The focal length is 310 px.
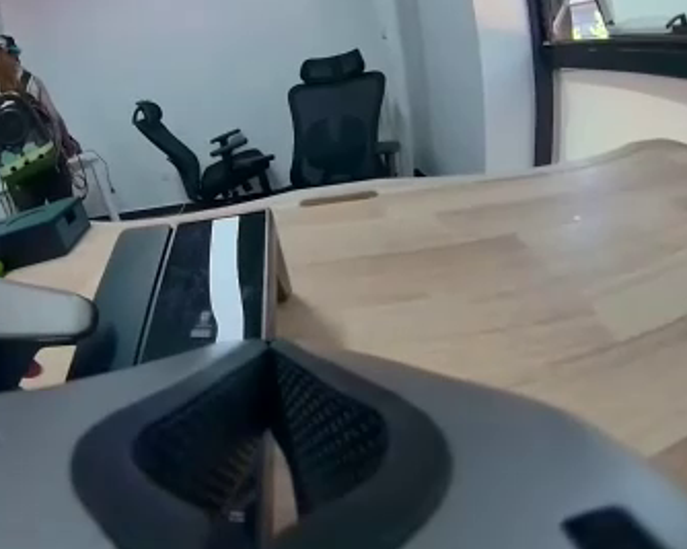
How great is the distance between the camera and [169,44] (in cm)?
152.1

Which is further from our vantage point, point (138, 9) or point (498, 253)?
point (138, 9)

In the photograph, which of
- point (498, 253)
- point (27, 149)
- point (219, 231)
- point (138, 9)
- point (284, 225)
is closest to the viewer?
point (219, 231)

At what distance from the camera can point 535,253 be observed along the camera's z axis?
277 millimetres

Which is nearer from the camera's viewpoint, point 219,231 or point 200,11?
point 219,231

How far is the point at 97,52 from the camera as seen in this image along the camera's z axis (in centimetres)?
144.0

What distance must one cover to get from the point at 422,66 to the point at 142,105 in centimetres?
171.2

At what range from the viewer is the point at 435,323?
23.2 cm

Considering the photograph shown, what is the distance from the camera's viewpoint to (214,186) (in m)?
1.719

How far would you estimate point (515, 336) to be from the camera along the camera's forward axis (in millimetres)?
211

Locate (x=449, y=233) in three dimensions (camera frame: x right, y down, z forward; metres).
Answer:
(0.111, -0.040, 0.328)

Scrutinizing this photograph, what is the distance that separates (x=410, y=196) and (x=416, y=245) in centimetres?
12.8

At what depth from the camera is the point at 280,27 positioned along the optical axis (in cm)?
157.7

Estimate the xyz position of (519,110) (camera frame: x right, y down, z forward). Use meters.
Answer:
(0.731, -0.598, 1.086)

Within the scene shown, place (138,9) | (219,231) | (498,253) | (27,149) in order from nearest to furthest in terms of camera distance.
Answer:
(219,231) → (498,253) → (27,149) → (138,9)

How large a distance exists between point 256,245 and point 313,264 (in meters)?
0.136

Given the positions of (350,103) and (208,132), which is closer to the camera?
(350,103)

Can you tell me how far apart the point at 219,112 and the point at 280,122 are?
463 mm

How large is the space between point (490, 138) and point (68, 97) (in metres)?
2.957

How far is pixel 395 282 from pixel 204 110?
218.8 centimetres

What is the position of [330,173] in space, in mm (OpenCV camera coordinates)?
(-53, -473, 1427)

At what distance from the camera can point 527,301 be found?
234mm

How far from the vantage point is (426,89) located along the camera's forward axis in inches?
64.21
